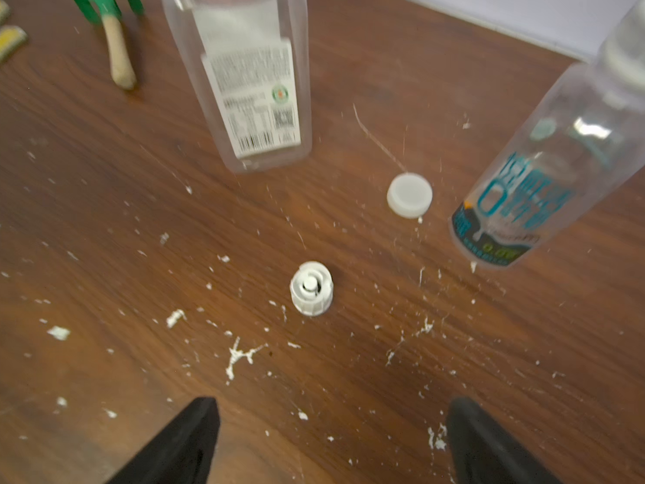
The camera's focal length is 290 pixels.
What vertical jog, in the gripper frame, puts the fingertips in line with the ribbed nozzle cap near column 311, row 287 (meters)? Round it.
0.04 meters down
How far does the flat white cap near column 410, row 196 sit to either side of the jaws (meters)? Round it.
0.09 meters right
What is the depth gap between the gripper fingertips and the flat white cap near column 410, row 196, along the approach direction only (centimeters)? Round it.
21 centimeters
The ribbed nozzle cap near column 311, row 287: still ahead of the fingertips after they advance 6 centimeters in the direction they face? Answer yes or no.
yes
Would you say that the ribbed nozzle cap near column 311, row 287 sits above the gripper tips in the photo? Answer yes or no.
yes
